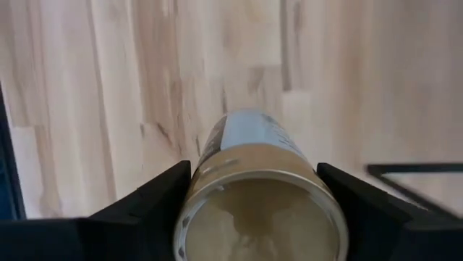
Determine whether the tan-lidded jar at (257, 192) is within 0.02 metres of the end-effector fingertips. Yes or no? No.
